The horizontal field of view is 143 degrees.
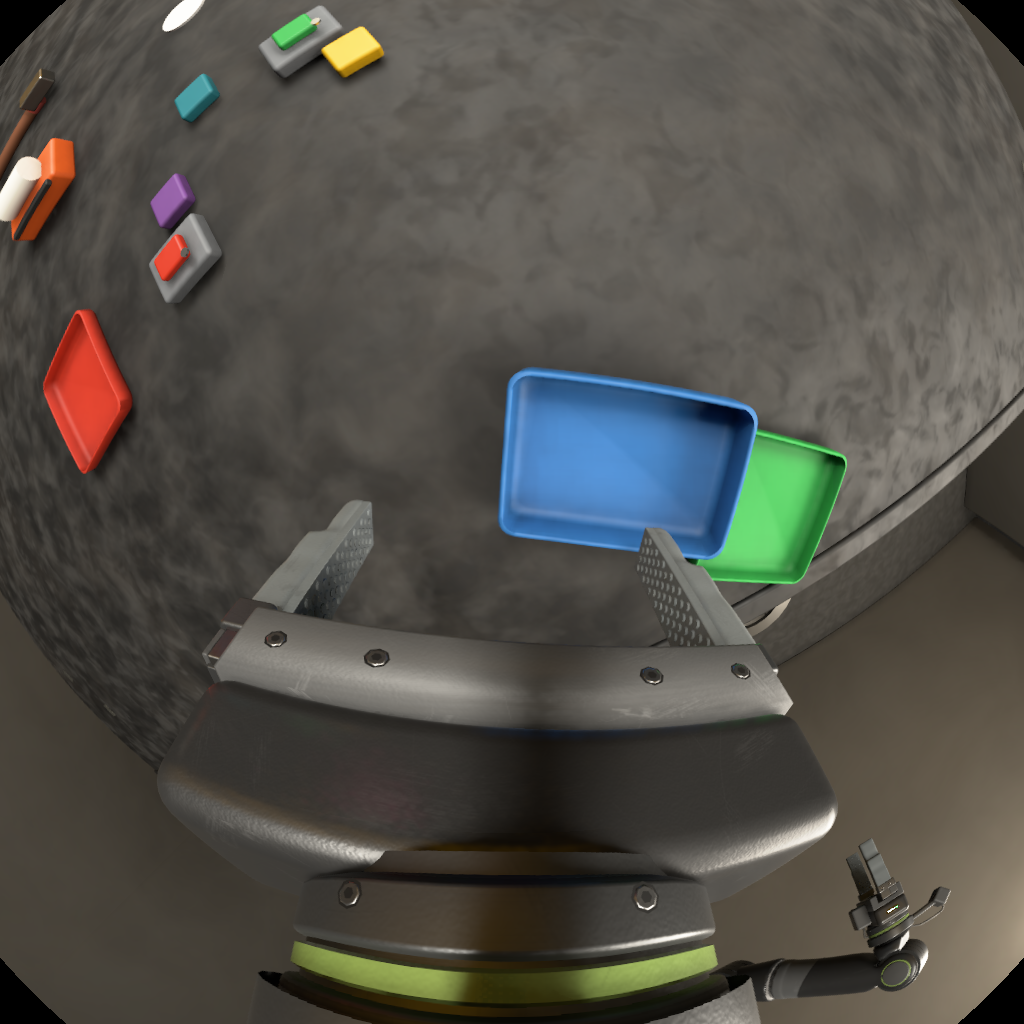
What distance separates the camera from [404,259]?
0.19m

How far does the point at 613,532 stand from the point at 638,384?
3.47 inches

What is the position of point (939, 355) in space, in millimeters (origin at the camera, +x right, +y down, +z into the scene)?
(362, -132, 190)

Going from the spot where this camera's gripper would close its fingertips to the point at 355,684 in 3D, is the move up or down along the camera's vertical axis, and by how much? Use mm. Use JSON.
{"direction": "down", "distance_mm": 19}

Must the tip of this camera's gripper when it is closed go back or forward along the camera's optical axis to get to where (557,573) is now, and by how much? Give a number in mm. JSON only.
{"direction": "forward", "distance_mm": 107}

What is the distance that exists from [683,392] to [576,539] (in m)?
0.10

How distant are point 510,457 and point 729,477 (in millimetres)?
124

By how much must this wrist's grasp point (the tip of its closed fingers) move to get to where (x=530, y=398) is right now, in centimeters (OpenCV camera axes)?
(1.2, -7.2, 5.3)

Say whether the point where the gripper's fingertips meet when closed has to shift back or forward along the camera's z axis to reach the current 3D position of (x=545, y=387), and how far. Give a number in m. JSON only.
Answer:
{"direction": "forward", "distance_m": 0.050}

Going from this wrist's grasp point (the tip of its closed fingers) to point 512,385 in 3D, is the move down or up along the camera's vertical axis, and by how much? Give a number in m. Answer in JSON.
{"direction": "up", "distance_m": 0.071}

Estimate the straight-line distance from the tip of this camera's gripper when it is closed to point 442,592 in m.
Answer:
0.13

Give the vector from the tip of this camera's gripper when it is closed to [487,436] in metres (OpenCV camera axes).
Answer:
(-0.012, -0.053, 0.067)

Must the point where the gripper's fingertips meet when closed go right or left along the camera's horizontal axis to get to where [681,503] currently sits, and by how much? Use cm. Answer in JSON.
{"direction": "right", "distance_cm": 10.2}

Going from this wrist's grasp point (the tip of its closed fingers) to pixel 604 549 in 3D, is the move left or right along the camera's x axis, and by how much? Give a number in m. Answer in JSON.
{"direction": "right", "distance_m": 0.062}

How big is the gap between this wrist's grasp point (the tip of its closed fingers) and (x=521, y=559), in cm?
10.4

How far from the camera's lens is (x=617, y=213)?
17.5 centimetres

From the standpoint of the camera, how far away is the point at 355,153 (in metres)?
0.16

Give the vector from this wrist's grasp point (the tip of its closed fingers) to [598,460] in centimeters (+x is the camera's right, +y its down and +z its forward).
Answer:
(5.0, -3.9, 6.3)

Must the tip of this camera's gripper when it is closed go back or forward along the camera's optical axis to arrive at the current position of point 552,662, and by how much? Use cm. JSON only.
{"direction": "back", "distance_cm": 9.2}

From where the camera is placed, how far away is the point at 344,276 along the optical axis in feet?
0.62
